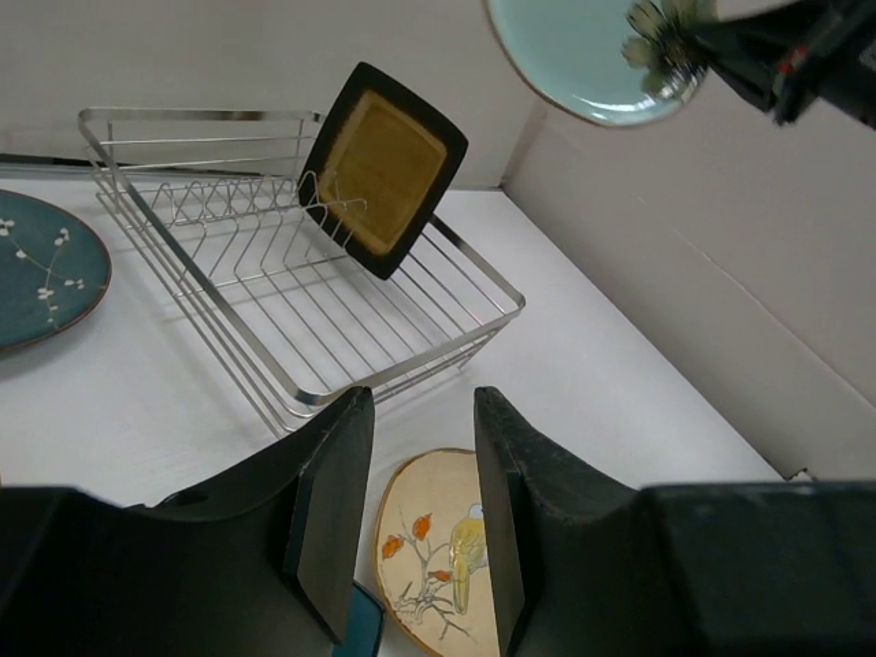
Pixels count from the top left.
[request] How far is the beige bird plate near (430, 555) from where the fingertips are?
a. 79 millimetres b. 718 millimetres c. 165 millimetres d. 344 millimetres
[reply] d. 344 millimetres
